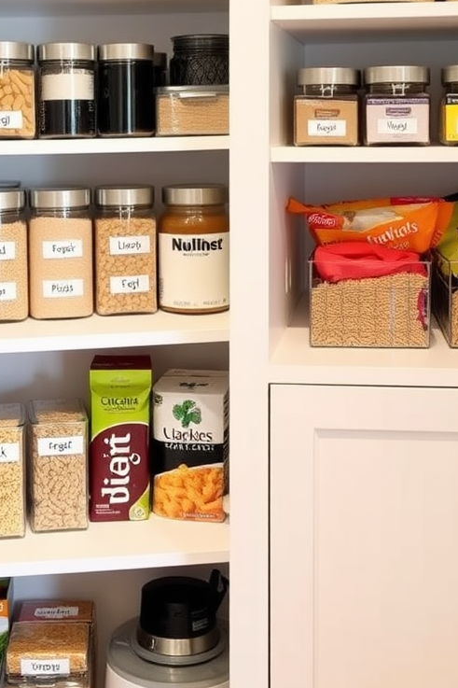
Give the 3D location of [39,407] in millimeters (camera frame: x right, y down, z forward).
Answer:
(-302, 98, 1533)

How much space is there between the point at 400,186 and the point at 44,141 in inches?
25.0

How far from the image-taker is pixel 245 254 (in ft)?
4.15

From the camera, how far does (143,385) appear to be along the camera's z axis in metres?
1.50

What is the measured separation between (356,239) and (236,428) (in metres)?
0.33

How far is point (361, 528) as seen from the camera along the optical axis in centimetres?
130

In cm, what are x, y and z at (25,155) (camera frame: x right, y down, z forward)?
(-36, -33, 163)

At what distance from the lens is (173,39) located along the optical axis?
1413 mm

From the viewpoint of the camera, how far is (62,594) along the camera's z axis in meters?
1.81

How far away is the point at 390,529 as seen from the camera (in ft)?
4.26

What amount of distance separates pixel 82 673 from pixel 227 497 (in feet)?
1.14

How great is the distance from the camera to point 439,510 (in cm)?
128

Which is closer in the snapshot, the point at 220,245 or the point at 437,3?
the point at 437,3

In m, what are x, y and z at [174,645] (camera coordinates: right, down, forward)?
(-0.08, 0.47, 1.56)

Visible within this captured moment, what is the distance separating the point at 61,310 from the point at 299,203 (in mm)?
396

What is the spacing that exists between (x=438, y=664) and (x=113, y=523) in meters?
0.53

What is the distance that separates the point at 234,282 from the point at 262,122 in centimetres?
22

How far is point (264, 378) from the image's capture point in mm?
1282

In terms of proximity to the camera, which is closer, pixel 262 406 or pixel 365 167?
pixel 262 406

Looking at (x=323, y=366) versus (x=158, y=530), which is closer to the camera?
(x=323, y=366)

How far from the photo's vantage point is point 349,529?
131 centimetres
